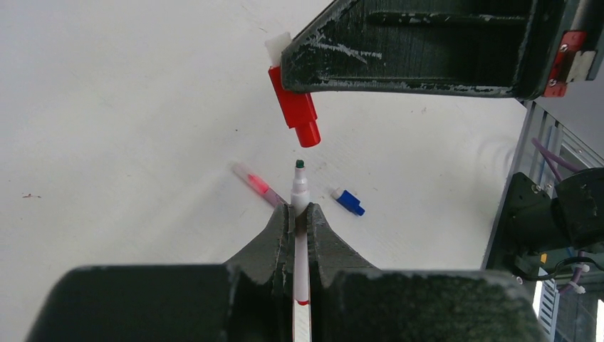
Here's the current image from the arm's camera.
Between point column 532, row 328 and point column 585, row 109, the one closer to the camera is point column 532, row 328.
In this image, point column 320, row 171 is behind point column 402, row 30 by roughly 25.2 centimetres.
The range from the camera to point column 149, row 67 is 33.7 centimetres.
